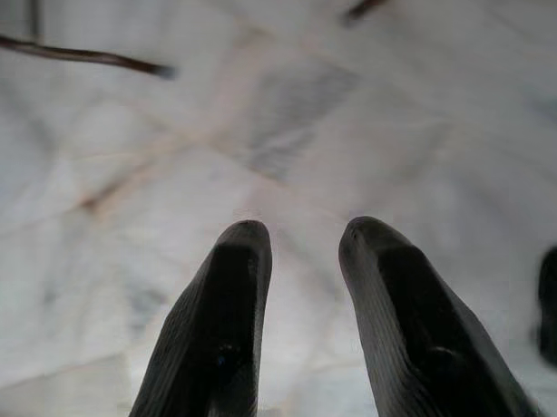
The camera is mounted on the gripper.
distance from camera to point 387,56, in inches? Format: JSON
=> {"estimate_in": 30.5}
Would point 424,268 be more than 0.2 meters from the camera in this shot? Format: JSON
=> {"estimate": false}
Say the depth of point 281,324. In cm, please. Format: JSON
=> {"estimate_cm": 64.8}
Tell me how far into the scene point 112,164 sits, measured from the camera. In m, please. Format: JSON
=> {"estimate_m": 0.777}
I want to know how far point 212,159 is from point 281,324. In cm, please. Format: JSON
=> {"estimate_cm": 34.9}
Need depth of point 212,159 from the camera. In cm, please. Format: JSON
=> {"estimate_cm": 75.2}
